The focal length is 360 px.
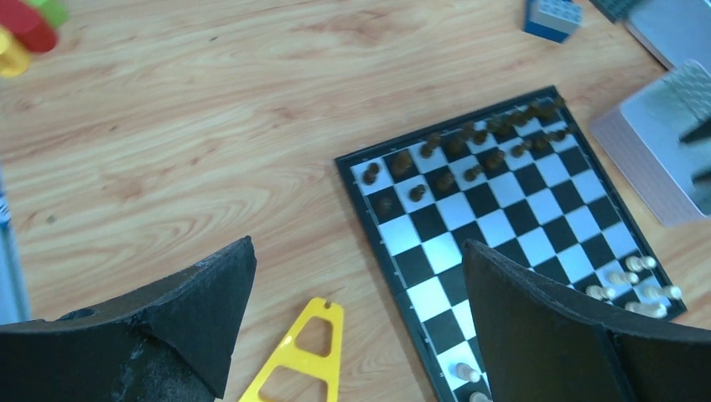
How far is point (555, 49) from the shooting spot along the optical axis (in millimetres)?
523

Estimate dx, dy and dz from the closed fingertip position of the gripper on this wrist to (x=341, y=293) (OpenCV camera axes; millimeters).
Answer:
(-20, 76, 232)

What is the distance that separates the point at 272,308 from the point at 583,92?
0.504 meters

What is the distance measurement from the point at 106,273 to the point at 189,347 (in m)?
0.331

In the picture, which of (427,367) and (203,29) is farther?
(203,29)

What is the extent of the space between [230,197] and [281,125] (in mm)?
102

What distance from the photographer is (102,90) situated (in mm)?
398

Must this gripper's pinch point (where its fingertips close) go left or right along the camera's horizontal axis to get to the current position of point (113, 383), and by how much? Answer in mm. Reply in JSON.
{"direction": "left", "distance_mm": 43}

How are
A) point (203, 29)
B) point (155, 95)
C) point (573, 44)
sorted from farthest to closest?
point (573, 44) → point (203, 29) → point (155, 95)

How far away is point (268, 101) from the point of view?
1.400ft

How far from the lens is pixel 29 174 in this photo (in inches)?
14.28

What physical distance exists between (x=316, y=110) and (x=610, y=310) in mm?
393

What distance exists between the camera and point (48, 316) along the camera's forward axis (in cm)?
33.3

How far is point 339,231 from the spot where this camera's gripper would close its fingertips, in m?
0.251

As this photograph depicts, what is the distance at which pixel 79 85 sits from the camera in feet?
1.295

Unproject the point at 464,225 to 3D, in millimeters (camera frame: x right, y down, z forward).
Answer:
(114, 24, 401)

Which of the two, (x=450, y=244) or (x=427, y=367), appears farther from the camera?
(x=450, y=244)

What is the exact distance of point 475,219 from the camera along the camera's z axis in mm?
405

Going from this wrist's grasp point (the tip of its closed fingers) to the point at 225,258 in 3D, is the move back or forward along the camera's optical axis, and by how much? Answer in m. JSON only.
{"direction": "back", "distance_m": 0.033}

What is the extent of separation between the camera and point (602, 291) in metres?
0.397

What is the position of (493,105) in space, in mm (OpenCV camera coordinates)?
(164, -125, 453)

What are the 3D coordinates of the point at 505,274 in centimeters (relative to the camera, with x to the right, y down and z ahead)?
(4.2, 2.1, 10.7)

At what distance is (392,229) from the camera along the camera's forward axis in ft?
1.272

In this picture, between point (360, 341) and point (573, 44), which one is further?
point (573, 44)

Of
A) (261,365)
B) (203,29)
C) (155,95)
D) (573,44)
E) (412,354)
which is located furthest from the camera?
(573,44)

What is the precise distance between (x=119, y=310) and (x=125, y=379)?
0.053 ft

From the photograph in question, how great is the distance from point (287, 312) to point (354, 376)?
0.092 m
